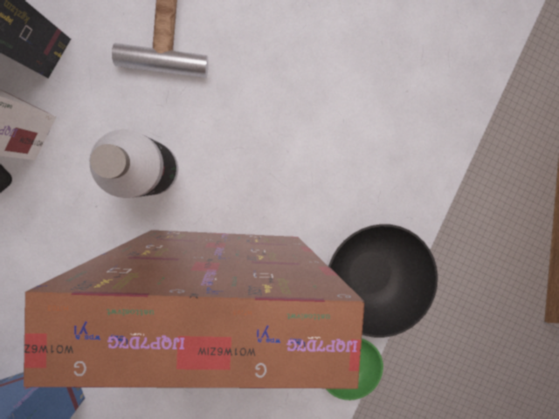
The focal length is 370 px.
Looking at this photo, is the box at column 196, row 317 or the bottle at column 132, row 165 farther from where the picture was taken? -> bottle
Give me the depth of the bowl at column 388, row 277. Give it in cm. Just the number. -> 51.3
What distance separates the hammer at column 162, row 48 from the camera, in cm? Just the number. -> 44.4
Let me know whether point column 157, row 140 is farther from the camera than 31 centimetres. -> yes
Estimate the distance from the camera to point column 31, row 309. Give it in cm. Just the number. -> 20.5
